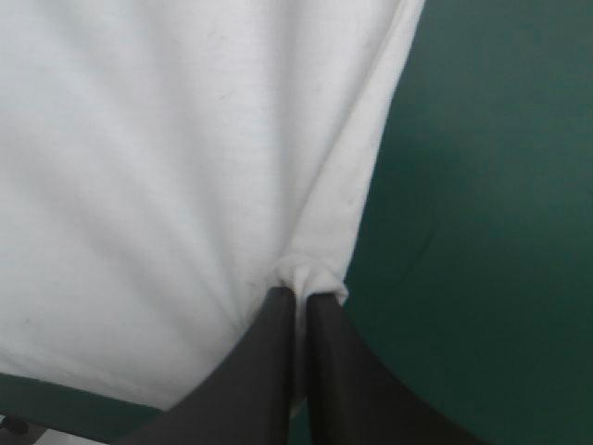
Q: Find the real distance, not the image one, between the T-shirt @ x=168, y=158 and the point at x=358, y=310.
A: 10.0 centimeters
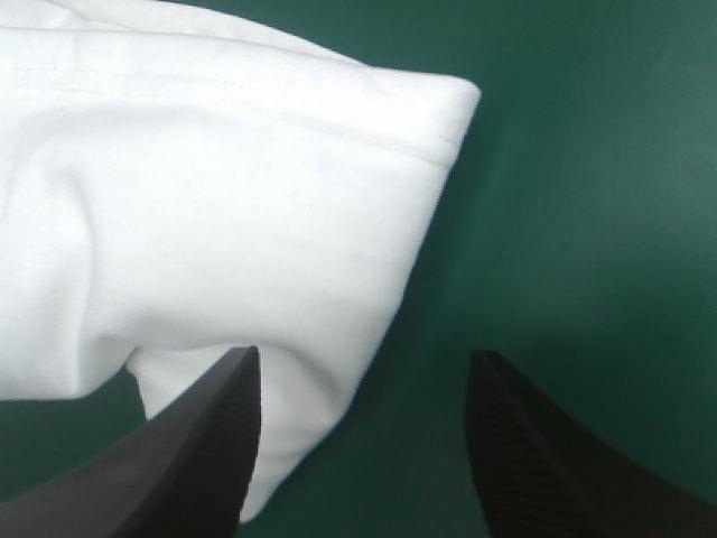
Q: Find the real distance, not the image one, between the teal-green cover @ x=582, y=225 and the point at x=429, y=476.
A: 8.3 centimeters
